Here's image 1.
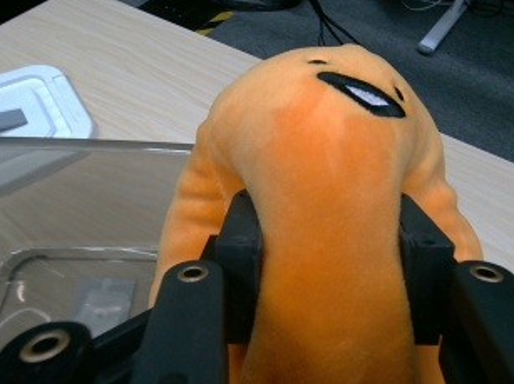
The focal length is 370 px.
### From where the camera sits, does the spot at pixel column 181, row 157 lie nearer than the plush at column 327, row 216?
No.

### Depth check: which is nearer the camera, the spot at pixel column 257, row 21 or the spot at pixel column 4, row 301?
spot at pixel column 4, row 301

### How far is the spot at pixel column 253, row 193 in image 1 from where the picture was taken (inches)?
3.3

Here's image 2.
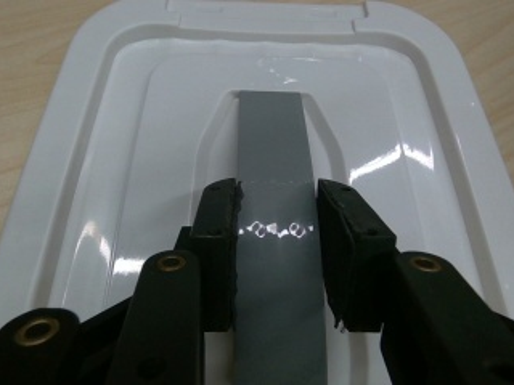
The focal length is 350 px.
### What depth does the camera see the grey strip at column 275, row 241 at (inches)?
3.8

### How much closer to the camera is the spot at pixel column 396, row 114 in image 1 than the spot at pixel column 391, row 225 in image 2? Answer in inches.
2.4

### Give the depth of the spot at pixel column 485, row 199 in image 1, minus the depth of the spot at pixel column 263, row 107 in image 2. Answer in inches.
9.4

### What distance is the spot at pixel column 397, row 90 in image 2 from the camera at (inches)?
6.6

